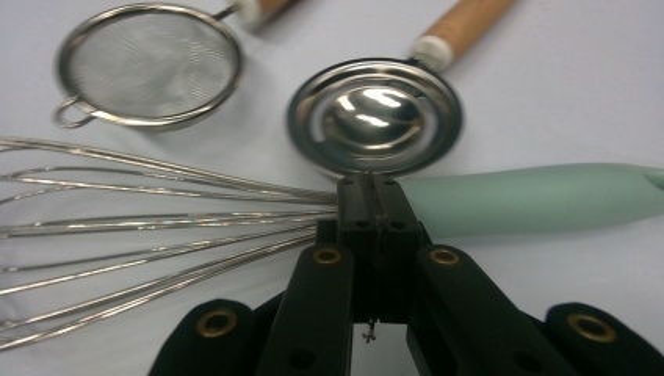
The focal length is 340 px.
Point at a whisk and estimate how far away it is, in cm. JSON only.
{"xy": [288, 223], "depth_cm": 12.3}
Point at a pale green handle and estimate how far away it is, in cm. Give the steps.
Location: (570, 198)
Endpoints: (531, 169), (536, 232)
Apparent span = √((536 - 531)² + (232 - 169)²) = 63 px
Actual span ≈ 2.4 cm
Depth = focal length × actual span / apparent span = 340 × 2.4 / 63 = 13.0 cm
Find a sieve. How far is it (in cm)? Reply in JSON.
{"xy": [151, 58], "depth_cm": 17.4}
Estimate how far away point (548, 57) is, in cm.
18.1
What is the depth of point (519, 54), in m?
0.181
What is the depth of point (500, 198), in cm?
12.7
